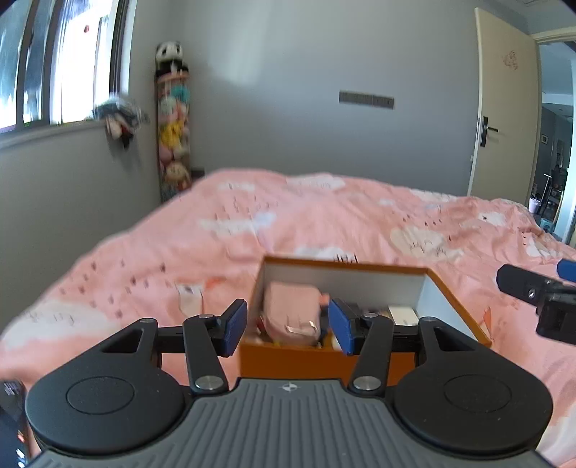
<question>What's the depth of the spot at pixel x=281, y=343 in this frame (inches)? No need to be exact. Say it as you would aloud.</question>
<answer>thirteen inches</answer>
<question>Not the pixel distance, the real one: how far is the spot at pixel x=75, y=121 from the spot at pixel x=291, y=178 (inches)? No need to be exact. Say it as you would aloud.</question>
<answer>fifty inches</answer>
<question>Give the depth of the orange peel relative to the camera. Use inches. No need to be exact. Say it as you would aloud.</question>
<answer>orange peel not found</answer>
<question>Where in the image can you see the pink pouch?</question>
<answer>x=291, y=312</answer>
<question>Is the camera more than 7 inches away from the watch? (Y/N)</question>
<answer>not in this picture</answer>
